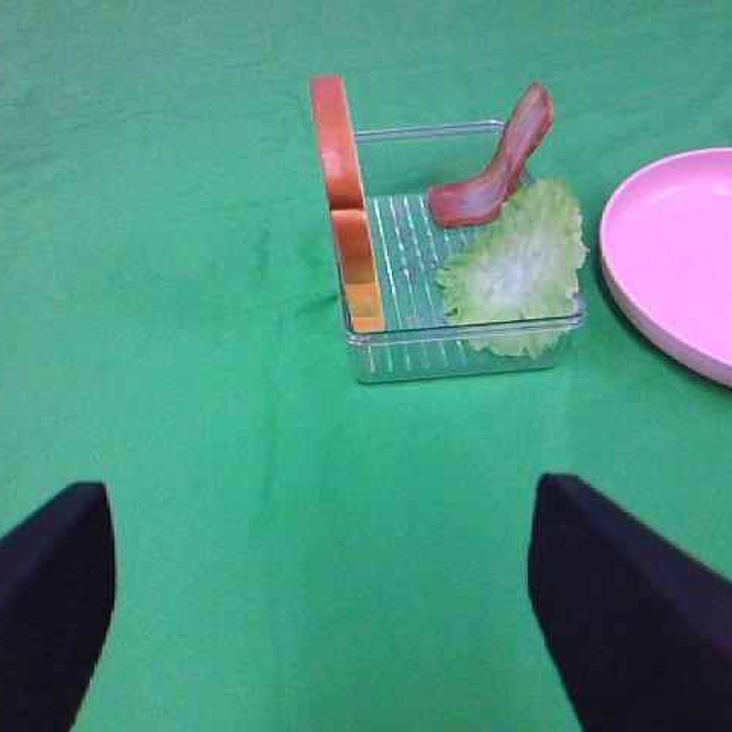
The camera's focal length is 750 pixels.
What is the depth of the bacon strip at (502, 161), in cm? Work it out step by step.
Physical size ≈ 10.7 cm
Edges: (441, 226), (554, 108)
Size in the image = √((554 − 441)² + (226 − 108)²) = 163 px
Depth = focal length × physical size / size in the image = 750 × 10.7 / 163 = 49.2 cm
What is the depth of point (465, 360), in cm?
43.5
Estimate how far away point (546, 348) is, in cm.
43.0
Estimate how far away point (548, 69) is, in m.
0.664
